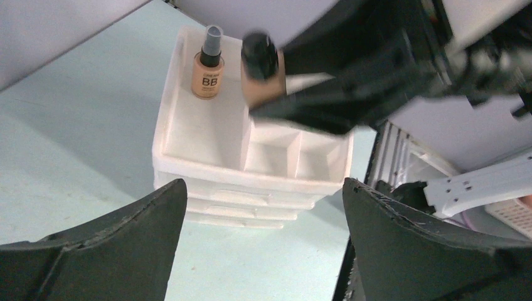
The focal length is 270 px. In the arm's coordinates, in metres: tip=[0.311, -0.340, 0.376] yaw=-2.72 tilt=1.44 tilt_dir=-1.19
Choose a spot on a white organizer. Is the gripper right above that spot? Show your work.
White organizer: pixel (259, 168)
Where the gripper would land: (198, 271)
Gap right in the image ≈ 0.042 m
Gap up in the image ≈ 0.093 m
Image right, in the arm's axes = (cos(yaw), sin(yaw)) = (cos(-2.72), sin(-2.72)) = (-0.912, -0.409)
Image up, in the arm's axes = (-sin(yaw), cos(yaw)) = (0.409, -0.912)
Move = gap right × image right + gap up × image up = 0.042 × (-0.912, -0.409) + 0.093 × (0.409, -0.912) = (0.000, -0.102) m
New position = tip + move = (0.311, -0.340) + (0.000, -0.102) = (0.311, -0.442) m
Distance to move = √(0.000² + (-0.102)²) = 0.102 m
Lined up (within 0.02 m)? 0.102 ≥ 0.02, so no
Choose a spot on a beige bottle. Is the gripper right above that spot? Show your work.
Beige bottle: pixel (207, 69)
Where the gripper would land: (198, 271)
Gap right in the image ≈ -0.039 m (measured parallel to the ground, though from here the point appears right of the landing spot)
Gap up in the image ≈ 0.185 m
Image right, in the arm's axes = (cos(yaw), sin(yaw)) = (cos(-2.72), sin(-2.72)) = (-0.912, -0.409)
Image up, in the arm's axes = (-sin(yaw), cos(yaw)) = (0.409, -0.912)
Move = gap right × image right + gap up × image up = -0.039 × (-0.912, -0.409) + 0.185 × (0.409, -0.912) = (0.111, -0.153) m
New position = tip + move = (0.311, -0.340) + (0.111, -0.153) = (0.422, -0.493) m
Distance to move = √(0.111² + (-0.153)²) = 0.189 m
Lined up (within 0.02 m)? 0.189 ≥ 0.02, so no
